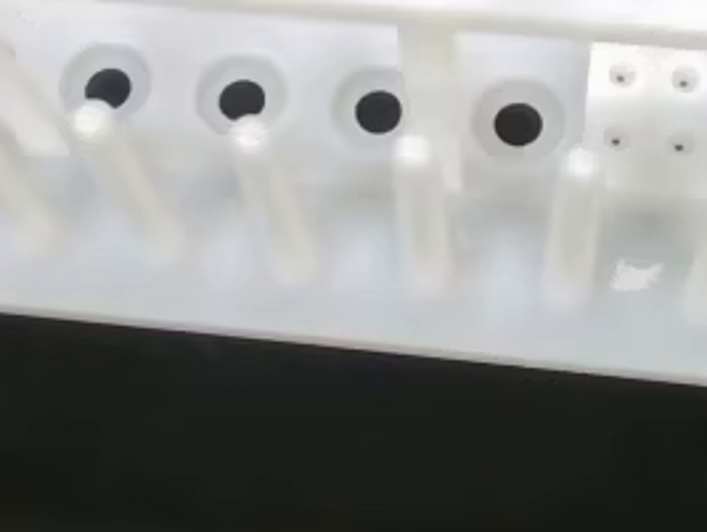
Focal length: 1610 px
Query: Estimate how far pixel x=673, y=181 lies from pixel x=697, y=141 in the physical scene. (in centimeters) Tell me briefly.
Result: Around 0.9 cm.
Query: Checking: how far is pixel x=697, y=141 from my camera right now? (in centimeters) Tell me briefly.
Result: 30.6 cm from the camera.
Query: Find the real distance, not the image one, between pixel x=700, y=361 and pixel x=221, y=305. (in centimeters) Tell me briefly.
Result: About 9.2 cm.
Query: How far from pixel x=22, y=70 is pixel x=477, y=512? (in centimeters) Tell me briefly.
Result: Roughly 11.8 cm.
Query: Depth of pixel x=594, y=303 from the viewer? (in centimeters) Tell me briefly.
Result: Depth: 31.0 cm.
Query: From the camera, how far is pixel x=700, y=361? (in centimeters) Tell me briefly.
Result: Somewhere near 30.6 cm.
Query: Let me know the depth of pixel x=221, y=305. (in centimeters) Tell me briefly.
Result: Looks like 31.8 cm.
